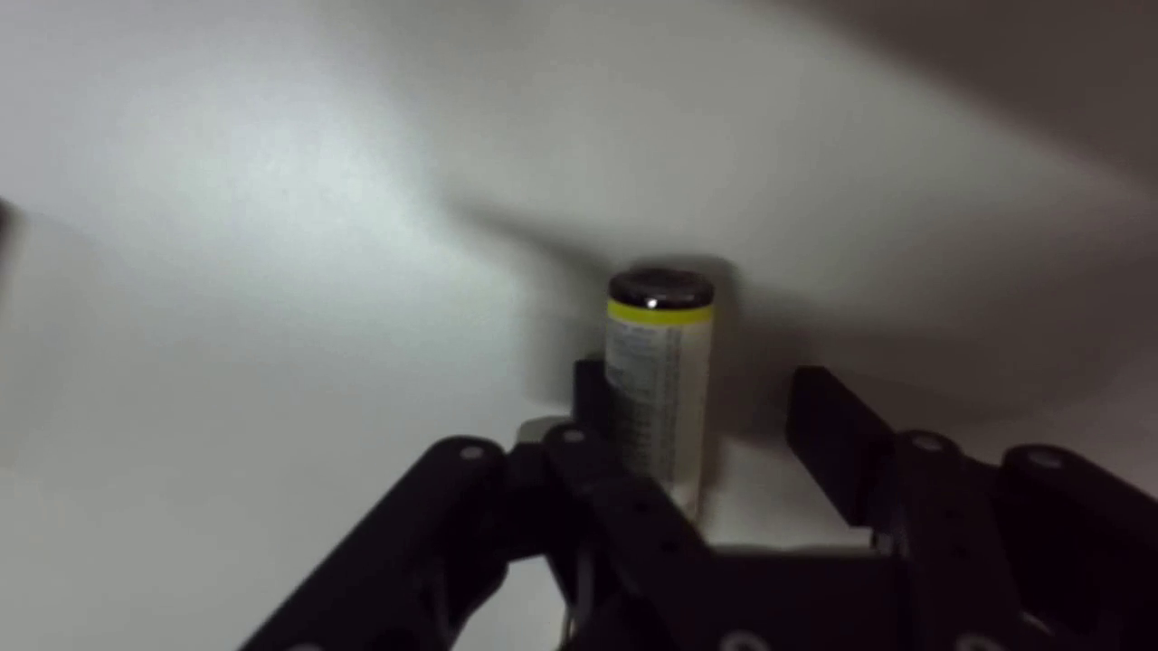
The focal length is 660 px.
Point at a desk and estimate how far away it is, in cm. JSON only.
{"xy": [225, 362], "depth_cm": 17.7}
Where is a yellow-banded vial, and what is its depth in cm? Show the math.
Position in the image: (659, 388)
Edges: (612, 389), (707, 396)
Apparent span = √((707 - 612)² + (396 - 389)²) = 95 px
Real span ≈ 2.2 cm
Depth = focal length · real span / apparent span = 660 · 2.2 / 95 = 15.3 cm
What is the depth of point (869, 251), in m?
0.158
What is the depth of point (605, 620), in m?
0.084
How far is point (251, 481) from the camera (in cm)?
18.9
